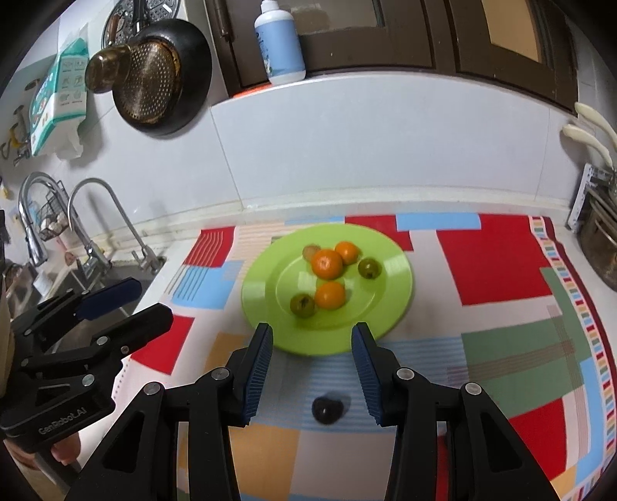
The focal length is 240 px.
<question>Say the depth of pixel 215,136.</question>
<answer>About 32.9 centimetres.</answer>
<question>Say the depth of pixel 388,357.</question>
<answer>About 8.7 centimetres.</answer>
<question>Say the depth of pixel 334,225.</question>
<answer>About 37.1 centimetres.</answer>
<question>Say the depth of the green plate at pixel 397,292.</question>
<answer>About 26.0 centimetres.</answer>
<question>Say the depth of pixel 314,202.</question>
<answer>About 39.7 centimetres.</answer>
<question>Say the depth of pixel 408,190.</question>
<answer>About 35.7 centimetres.</answer>
